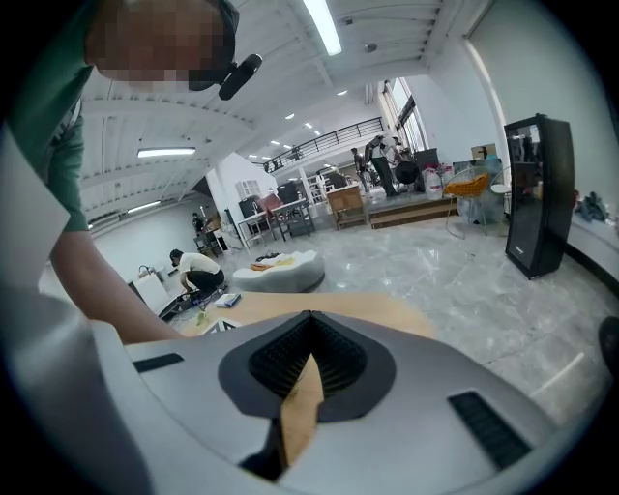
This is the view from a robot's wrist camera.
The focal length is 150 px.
<question>how much further back is pixel x=222, y=235 compared to pixel x=282, y=285
Answer in centimeters. Round it. Say it as you would aloud.</question>
<answer>Two hundred fifty-eight centimetres</answer>
<question>Pixel x=395, y=231 is how far from the camera (centimeters)? Round it. Say it as you would aloud.</question>
<answer>Two hundred two centimetres</answer>
<question>At what distance from the camera does pixel x=245, y=200 appear (centimeters)? Round it. Say it as you would aloud.</question>
<answer>Three hundred ninety-nine centimetres</answer>
<question>What's the z-distance of pixel x=425, y=240 from the camera (centimeters)? Round it. Say it as you would aloud.</question>
<answer>One hundred fifty-one centimetres</answer>
<question>Give an estimate of the distance between pixel x=425, y=240 and pixel x=282, y=285. Answer in centimeters. Round it. Say it as you would aloud.</question>
<answer>One hundred seventy centimetres</answer>
<question>So is pixel x=431, y=195 further from the camera than 140 centimetres, would you say? Write 1 for yes and 0 for no.</question>
<answer>1</answer>
